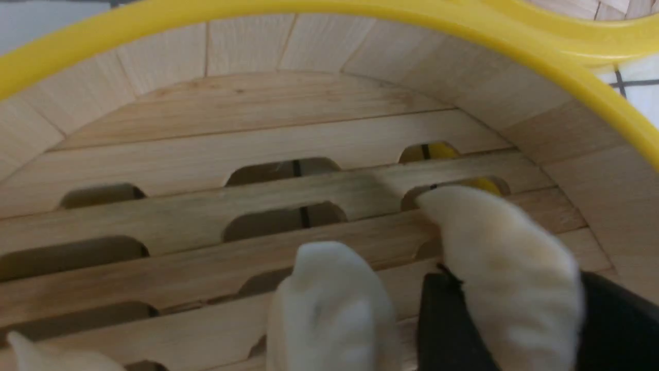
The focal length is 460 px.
Q: distance between the spot at (621, 353) and the cream dumpling @ (499, 257) in centimeters? Round it.
=> 3 centimeters.
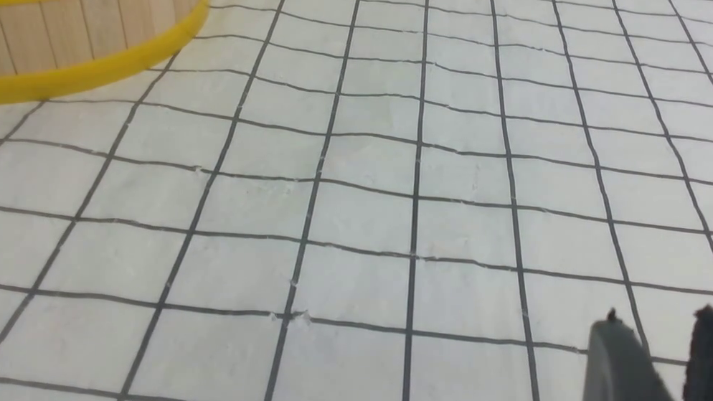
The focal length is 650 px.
Q: distance between the spot at (686, 201) and the steamer @ (42, 36) in centimeters? Round it.
=> 34 centimeters.
